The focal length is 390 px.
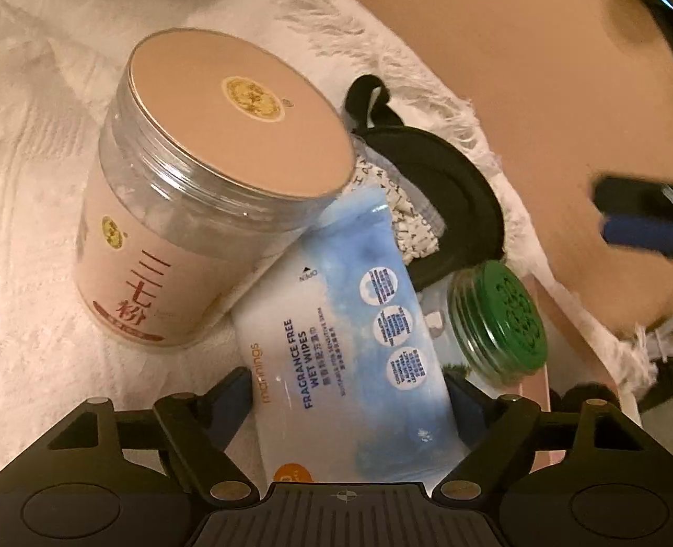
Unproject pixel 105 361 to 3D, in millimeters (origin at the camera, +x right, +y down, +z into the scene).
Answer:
(-86, 32, 120)

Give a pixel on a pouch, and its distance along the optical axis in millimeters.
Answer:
(459, 199), 211 millimeters

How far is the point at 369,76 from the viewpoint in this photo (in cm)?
20.0

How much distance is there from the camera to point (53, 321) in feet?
0.360

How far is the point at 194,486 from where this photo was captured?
61mm

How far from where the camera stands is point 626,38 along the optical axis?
19.0cm

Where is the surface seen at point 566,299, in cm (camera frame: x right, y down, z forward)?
(26.0, 2.9, 37.5)

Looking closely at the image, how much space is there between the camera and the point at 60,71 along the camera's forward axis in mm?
124

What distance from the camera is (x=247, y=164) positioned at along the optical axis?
81mm

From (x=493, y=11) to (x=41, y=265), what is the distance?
1.005 feet

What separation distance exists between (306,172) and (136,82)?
0.157ft

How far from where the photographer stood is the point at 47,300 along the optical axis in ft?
0.360

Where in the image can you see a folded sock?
[412,220]

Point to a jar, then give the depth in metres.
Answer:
[498,325], 0.136 metres

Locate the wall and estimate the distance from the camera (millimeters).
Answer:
[527,42], 220 millimeters

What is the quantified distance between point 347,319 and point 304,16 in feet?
0.591

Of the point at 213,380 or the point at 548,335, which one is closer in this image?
the point at 213,380

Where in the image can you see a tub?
(198, 189)

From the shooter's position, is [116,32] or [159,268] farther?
[116,32]

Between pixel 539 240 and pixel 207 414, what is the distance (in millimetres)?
357

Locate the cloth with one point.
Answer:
(4, 199)

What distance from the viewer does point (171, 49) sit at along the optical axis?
0.259 ft

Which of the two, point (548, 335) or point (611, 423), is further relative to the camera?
point (548, 335)
